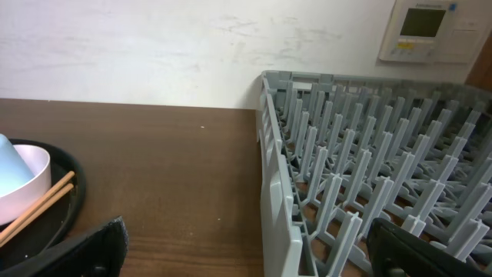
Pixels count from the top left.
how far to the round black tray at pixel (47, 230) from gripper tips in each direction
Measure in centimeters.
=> About 22.6 cm to the left, 14.3 cm down and 13.9 cm forward.
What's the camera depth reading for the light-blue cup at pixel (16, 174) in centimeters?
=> 29.2 cm, roughly.
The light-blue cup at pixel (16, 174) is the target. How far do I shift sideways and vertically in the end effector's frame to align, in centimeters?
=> The alignment correction needed for the light-blue cup at pixel (16, 174) in the gripper's frame is 27.0 cm to the left and 9.0 cm down.
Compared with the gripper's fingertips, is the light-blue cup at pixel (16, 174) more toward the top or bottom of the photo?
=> The light-blue cup at pixel (16, 174) is closer to the top edge than the gripper's fingertips.
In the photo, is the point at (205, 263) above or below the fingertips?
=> The point at (205, 263) appears below the fingertips in the photo.
